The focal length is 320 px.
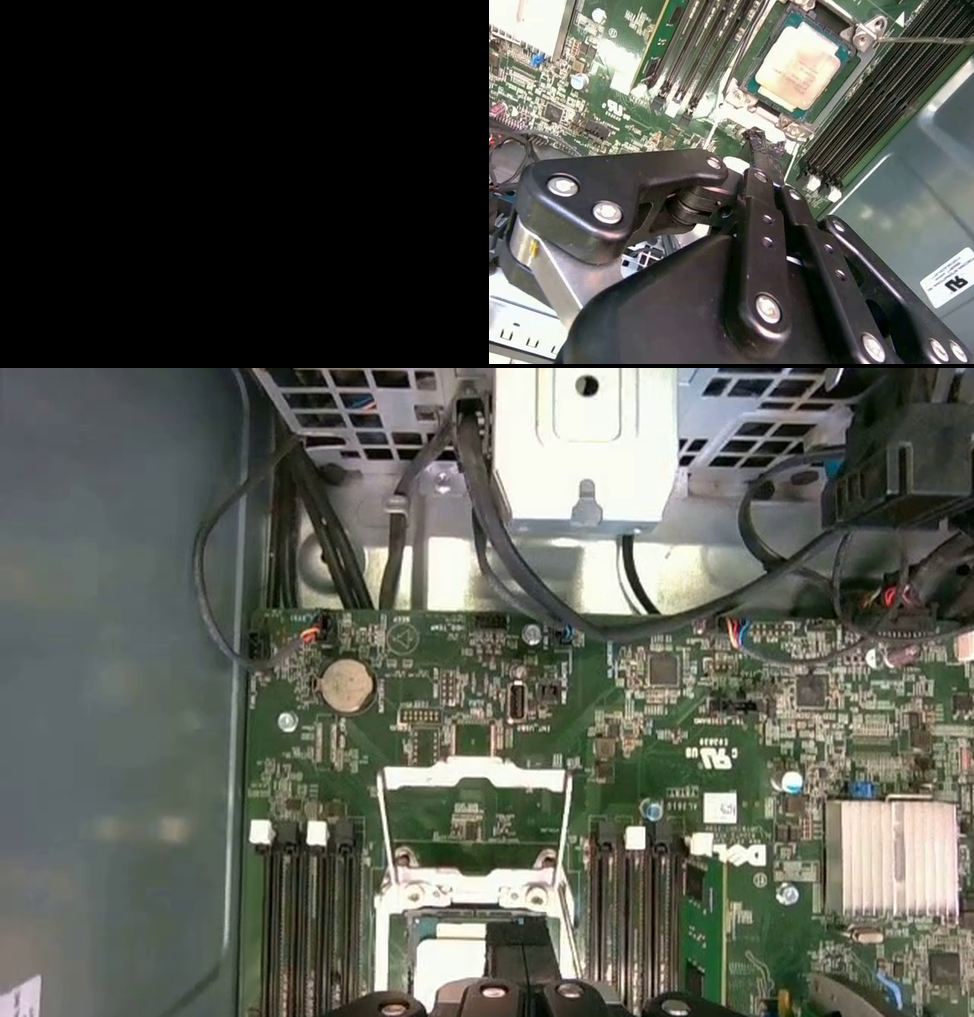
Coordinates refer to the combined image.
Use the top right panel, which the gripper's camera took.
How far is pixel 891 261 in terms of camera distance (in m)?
0.185

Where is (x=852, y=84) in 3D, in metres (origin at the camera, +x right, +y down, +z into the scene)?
(0.080, -0.065, 0.207)

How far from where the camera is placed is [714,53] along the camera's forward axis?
19.7 centimetres

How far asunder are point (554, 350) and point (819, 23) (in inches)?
11.90

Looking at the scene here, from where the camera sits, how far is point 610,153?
24.1 centimetres

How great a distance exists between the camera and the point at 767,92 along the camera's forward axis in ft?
0.674

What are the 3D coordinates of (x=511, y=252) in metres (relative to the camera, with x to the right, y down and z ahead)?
(-0.055, 0.018, 0.078)

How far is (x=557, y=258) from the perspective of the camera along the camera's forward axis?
0.068 metres

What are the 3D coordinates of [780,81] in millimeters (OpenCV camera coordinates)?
(31, -64, 199)

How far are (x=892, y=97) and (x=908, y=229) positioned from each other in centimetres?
8.8

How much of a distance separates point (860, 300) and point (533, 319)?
23.9 cm

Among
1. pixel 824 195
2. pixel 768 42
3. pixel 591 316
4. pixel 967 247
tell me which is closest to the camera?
pixel 591 316

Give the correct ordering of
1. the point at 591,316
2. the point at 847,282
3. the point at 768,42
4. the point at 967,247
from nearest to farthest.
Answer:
the point at 591,316 < the point at 847,282 < the point at 967,247 < the point at 768,42

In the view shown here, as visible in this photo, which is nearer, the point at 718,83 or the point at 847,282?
the point at 847,282

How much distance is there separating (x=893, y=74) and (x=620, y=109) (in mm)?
186

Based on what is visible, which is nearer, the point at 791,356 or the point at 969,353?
the point at 791,356

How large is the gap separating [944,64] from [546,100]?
0.267m

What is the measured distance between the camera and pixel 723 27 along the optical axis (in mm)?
188

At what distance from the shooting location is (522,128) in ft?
0.756

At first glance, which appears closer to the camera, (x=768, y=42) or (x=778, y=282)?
(x=778, y=282)

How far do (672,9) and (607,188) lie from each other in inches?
5.08

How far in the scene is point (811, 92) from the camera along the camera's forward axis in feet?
0.666

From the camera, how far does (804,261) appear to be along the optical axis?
94 millimetres
